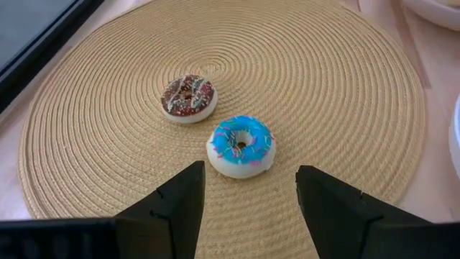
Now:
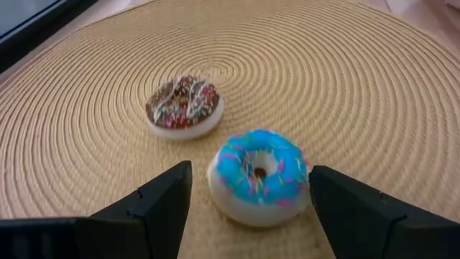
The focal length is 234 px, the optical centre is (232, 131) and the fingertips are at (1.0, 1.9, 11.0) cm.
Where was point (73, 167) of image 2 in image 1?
[112, 144]
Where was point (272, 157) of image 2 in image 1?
[249, 134]
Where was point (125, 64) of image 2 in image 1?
[139, 62]
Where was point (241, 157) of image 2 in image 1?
[228, 135]
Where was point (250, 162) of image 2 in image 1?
[234, 138]
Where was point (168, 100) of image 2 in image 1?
[177, 94]
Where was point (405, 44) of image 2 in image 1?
[363, 41]
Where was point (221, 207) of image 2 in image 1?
[215, 167]
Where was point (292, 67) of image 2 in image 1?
[272, 64]
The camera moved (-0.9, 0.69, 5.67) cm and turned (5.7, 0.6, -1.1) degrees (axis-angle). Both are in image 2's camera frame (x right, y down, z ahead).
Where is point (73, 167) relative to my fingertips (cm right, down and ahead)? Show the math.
Match in image 1: (112, 144)
Lens distortion: small
Corrected for the turn = (112, 144) rotated by (-5.7, -0.6, 1.1) degrees = (107, 165)
Shift in x = 107 - 73 = 34 px
Pixels from centre = 107 - 232 = -125 px
Depth = (focal length × move right - pixels from centre × move ahead) / shift = (234 × (-0.9) - (-125) × 5.67) / 34 = (-210.6 - (-708.75)) / 34 = 498.15 / 34 = 14.7 cm
Right of the camera = (x - centre x) × depth / focal length = (73 - 232) × 14.7 / 234 = -10.0 cm
Down from the camera = (y - centre y) × depth / focal length = (167 - 131) × 14.7 / 234 = 2.3 cm
Offset = (right, down, depth) - fingertips = (-10.0, 2.3, 14.7) - (1.0, 1.9, 11.0) = (-11.0, 0.4, 3.7) cm
Would closing now pinch that exact spot? no
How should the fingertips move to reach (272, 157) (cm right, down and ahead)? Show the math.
Match in image 1: (249, 134)
Lens distortion: small
Corrected for the turn = (249, 134) rotated by (-5.7, -0.6, 1.1) degrees = (246, 158)
Shift in x = 246 - 272 = -26 px
Pixels from centre = 246 - 232 = 14 px
Depth = (focal length × move right - pixels from centre × move ahead) / shift = (234 × (-0.9) - 14 × 5.67) / (-26) = (-210.6 - 79.38) / (-26) = -289.98 / (-26) = 11.2 cm
Right of the camera = (x - centre x) × depth / focal length = (272 - 232) × 11.2 / 234 = 1.9 cm
Down from the camera = (y - centre y) × depth / focal length = (157 - 131) × 11.2 / 234 = 1.2 cm
Offset = (right, down, depth) - fingertips = (1.9, 1.2, 11.2) - (1.0, 1.9, 11.0) = (0.9, -0.7, 0.2) cm
Would closing now pinch that exact spot? yes
